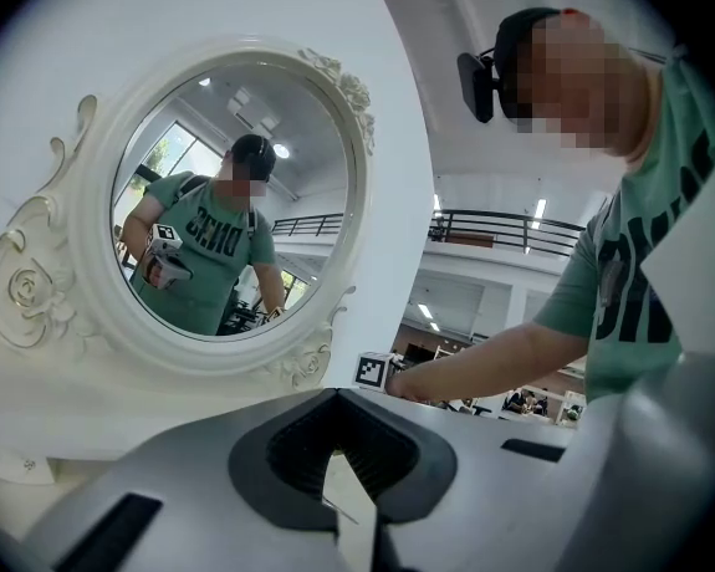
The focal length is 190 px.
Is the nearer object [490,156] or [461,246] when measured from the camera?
[461,246]

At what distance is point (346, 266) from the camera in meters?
0.463

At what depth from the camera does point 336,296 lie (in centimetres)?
45.4

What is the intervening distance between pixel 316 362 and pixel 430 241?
10.622 ft

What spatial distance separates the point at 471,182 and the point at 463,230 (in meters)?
2.113

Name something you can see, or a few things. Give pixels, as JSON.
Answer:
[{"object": "ornate oval mirror", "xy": [214, 214]}]

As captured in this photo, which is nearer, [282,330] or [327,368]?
[282,330]

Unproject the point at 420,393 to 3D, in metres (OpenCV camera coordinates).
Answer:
(0.120, 0.197, 0.309)

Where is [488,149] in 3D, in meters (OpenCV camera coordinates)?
(2.977, -3.077, 3.314)

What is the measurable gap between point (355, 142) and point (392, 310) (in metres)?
0.669

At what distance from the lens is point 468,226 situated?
128.71 inches

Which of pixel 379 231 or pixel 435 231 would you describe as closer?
pixel 379 231

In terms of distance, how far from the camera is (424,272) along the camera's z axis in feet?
10.889

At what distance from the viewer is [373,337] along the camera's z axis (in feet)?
2.423

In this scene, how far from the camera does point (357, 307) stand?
0.563 m

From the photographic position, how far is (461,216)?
11.312 ft

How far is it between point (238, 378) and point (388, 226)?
608 mm

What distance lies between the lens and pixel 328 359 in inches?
18.89
